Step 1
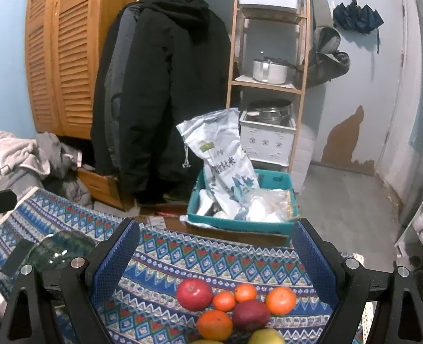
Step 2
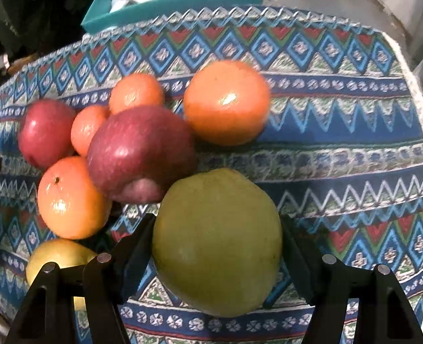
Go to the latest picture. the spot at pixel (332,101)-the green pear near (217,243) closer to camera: The green pear near (217,243).
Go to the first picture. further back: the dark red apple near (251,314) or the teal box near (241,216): The teal box.
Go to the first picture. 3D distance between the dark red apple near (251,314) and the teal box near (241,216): 36.3 cm.
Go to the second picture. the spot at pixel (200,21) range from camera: 18.0 cm.
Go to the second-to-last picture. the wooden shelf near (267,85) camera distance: 71.0 cm.
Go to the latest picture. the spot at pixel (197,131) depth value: 13.8 cm.
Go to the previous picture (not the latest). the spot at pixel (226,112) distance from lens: 66.5 cm.
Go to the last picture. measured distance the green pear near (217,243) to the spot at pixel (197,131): 8.4 cm.
